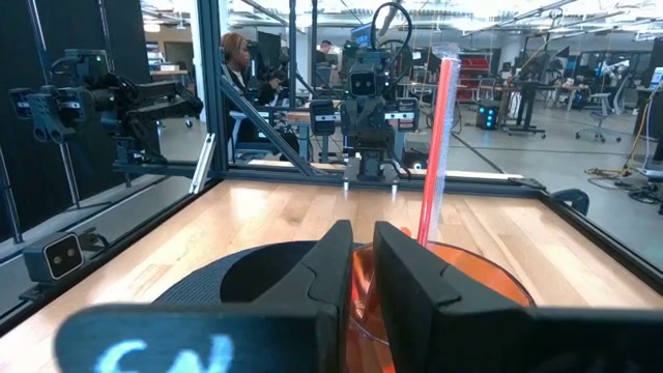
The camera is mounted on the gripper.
[request] How far back from the lens is the surface at (168, 342) in mm? Digits only.
[reply] 36
[request] Need depth of the surface at (652, 306) from the camera. In mm, please. Digits only.
[reply] 396
[request] What's the z-distance of the surface at (381, 219) from the camera in mm? Digits only.
[reply] 600
[request] The surface at (409, 316) is how far from the surface at (65, 36) in mm? Digits only.
[reply] 3049
[request] What's nearer the camera in this picture, the surface at (409, 316) or the surface at (65, 36)?
[reply] surface at (409, 316)
[request] Find the depth of the surface at (91, 216). In mm, please. Digits only.
[reply] 2329
[request] depth of the surface at (108, 191)
In mm, please. Digits only.
[reply] 2728
